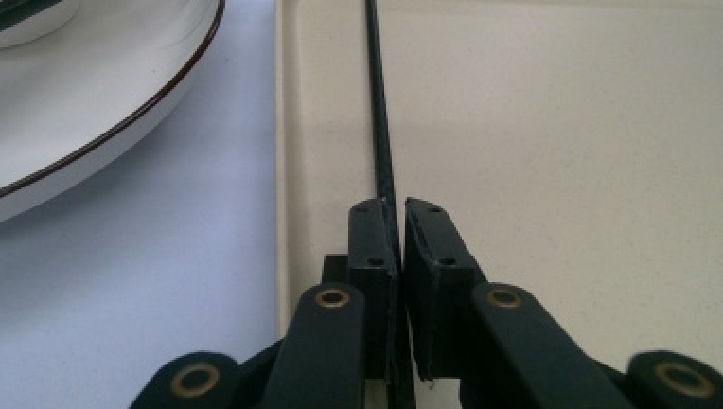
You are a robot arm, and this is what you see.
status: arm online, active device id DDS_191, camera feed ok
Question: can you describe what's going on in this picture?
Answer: a black two-fingered gripper is reaching in from the bottom, with a long thin black stick running between its jaws. behind it is a beige tray, and on the left there's part of a round white dish with a dark rim on a pale surface.

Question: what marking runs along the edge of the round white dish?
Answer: a thin dark brown line

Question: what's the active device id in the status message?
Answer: DDS_191

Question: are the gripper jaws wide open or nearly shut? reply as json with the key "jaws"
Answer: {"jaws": "nearly shut"}

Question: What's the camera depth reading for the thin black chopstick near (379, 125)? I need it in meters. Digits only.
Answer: 0.141

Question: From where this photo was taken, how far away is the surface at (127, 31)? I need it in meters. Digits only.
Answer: 0.149

